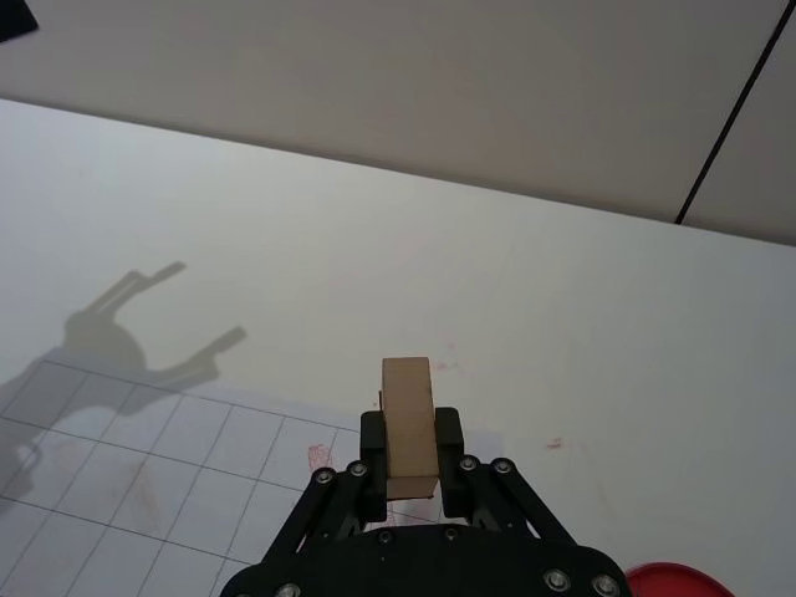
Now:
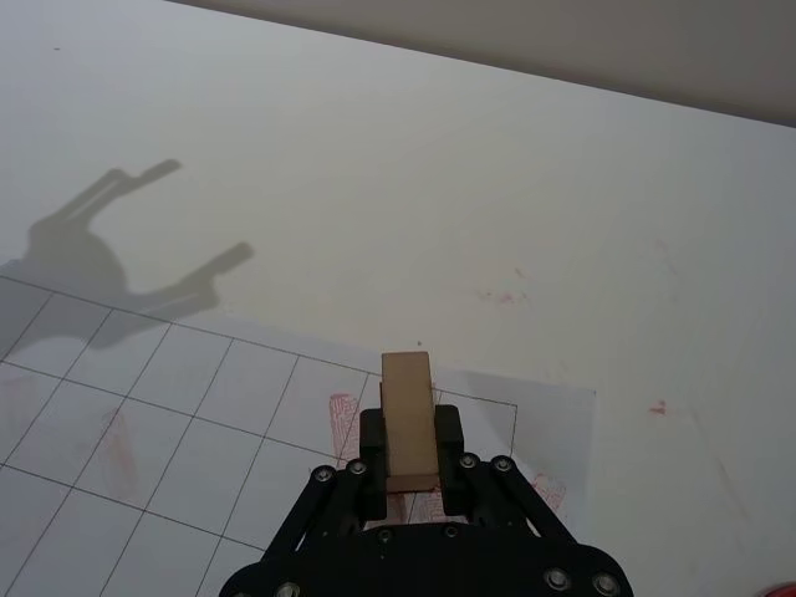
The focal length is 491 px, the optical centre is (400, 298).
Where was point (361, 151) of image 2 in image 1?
[329, 252]
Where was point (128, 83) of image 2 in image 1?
[143, 200]
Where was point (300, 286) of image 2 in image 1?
[283, 361]
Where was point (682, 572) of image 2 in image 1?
hidden
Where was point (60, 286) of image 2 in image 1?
[93, 368]
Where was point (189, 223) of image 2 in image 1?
[195, 314]
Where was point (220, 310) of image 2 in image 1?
[221, 382]
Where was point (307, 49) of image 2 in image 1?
[286, 168]
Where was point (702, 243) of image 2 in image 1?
[590, 316]
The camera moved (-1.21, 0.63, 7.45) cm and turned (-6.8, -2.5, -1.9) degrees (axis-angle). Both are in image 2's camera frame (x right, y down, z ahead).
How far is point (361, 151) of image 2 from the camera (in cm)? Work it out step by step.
Same point in image 1: (329, 252)
Lens distortion: small
Without the rotation = (329, 252) rotated by (6.8, 2.5, 1.9) degrees = (352, 191)
Disparity in y = 191 - 151 = 40 px
Pixels from centre = 191 - 298 = -107 px
Depth = (focal length * move down - pixels from centre * move ahead) / disparity = (491 * 0.63 - (-107) * 7.45) / 40 = (309.33 - (-797.15)) / 40 = 1106.48 / 40 = 27.7 cm
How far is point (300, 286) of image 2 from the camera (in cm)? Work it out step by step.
Same point in image 1: (283, 361)
Lens distortion: small
Without the rotation = (283, 361) rotated by (6.8, 2.5, 1.9) degrees = (305, 299)
Disparity in y = 299 - 286 = 13 px
Pixels from centre = 299 - 298 = 1 px
Depth = (focal length * move down - pixels from centre * move ahead) / disparity = (491 * 0.63 - 1 * 7.45) / 13 = (309.33 - 7.45) / 13 = 301.88 / 13 = 23.2 cm
